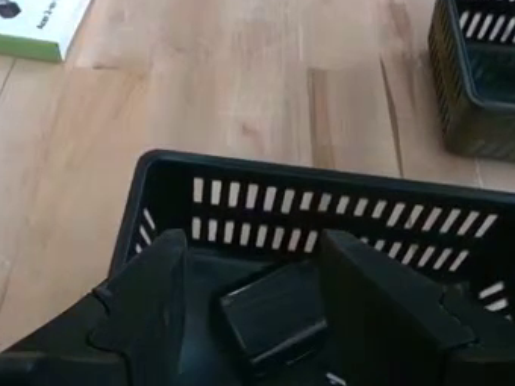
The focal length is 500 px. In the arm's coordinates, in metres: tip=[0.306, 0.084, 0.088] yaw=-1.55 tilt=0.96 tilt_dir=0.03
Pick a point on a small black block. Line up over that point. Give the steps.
Small black block: at (249, 333)
Where the gripper would land: (252, 349)
Gap right in the image ≈ -0.001 m
Gap up in the image ≈ 0.005 m
Image right, in the arm's axes = (cos(yaw), sin(yaw)) = (cos(-1.55), sin(-1.55)) = (0.021, -1.000)
Image up, in the arm's axes = (-sin(yaw), cos(yaw)) = (1.000, 0.021)
Move = gap right · image right + gap up · image up = -0.001 · (0.021, -1.000) + 0.005 · (1.000, 0.021) = (0.005, 0.001) m
New position = tip + move = (0.306, 0.084) + (0.005, 0.001) = (0.311, 0.085) m
Distance to move = √(0.005² + 0.001²) = 0.005 m
Lined up before the move (within 0.02 m)? 0.005 < 0.02, so yes
